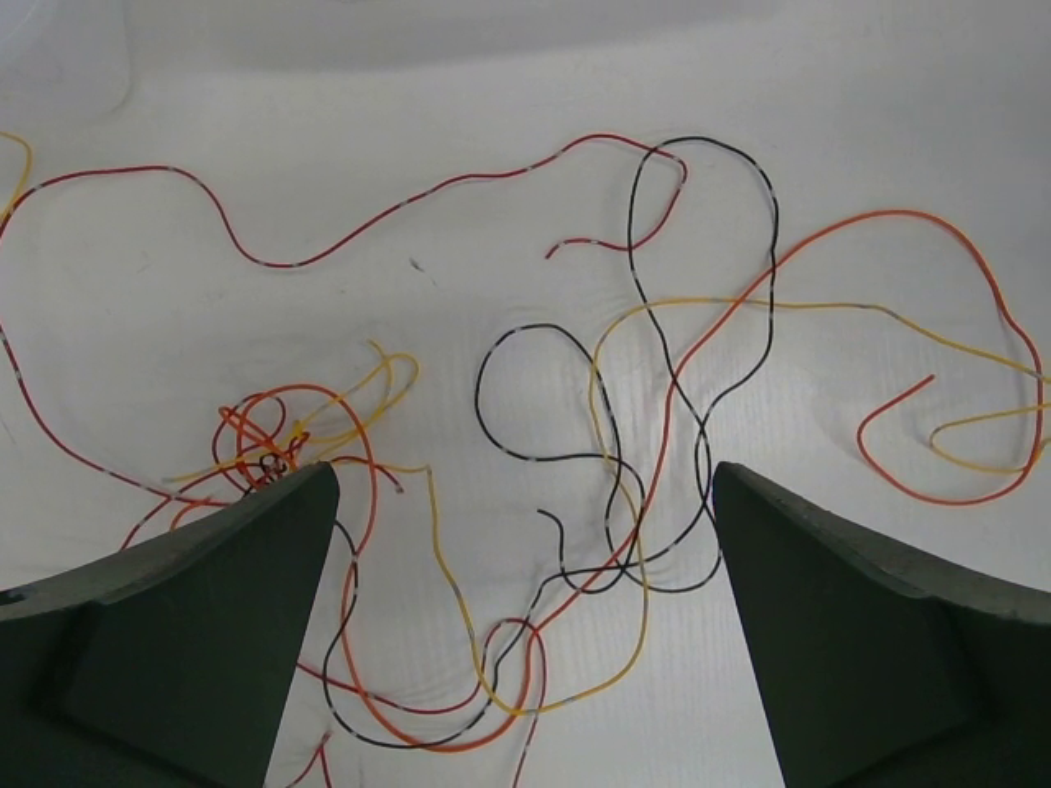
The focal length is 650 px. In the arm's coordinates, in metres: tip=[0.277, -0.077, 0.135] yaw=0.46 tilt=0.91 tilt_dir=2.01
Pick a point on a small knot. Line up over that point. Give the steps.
Small knot: pixel (265, 452)
Spot straight below the gripper: (503, 459)
Error right in the picture: about -0.101 m
Error up in the picture: about 0.003 m
Picture right, in the arm's axes = (cos(yaw), sin(yaw)) = (cos(0.46), sin(0.46)) = (0.896, 0.444)
Picture up, in the arm's axes = (-sin(yaw), cos(yaw)) = (-0.444, 0.896)
Move = error right * picture right + error up * picture up = -0.101 * (0.896, 0.444) + 0.003 * (-0.444, 0.896) = (-0.092, -0.042) m
Target = tip + move = (0.277, -0.077) + (-0.092, -0.042) = (0.185, -0.119) m
Length of the move = sqrt((-0.092)^2 + (-0.042)^2) = 0.101 m
Lined up already (within 0.02 m)? 0.101 >= 0.02, so no
